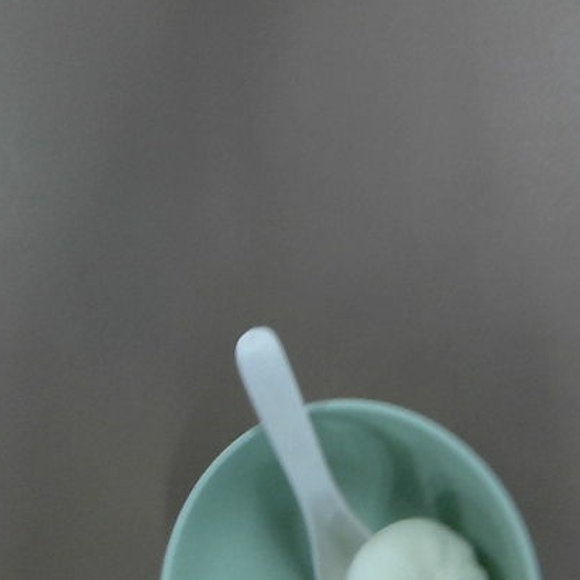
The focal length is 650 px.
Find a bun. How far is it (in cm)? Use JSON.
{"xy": [417, 572], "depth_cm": 22.3}
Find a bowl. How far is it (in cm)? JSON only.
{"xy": [210, 527], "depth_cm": 24.7}
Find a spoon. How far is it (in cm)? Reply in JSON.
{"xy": [288, 428], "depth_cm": 24.7}
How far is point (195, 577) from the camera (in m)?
0.241
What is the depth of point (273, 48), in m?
0.351
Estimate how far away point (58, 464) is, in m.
0.313
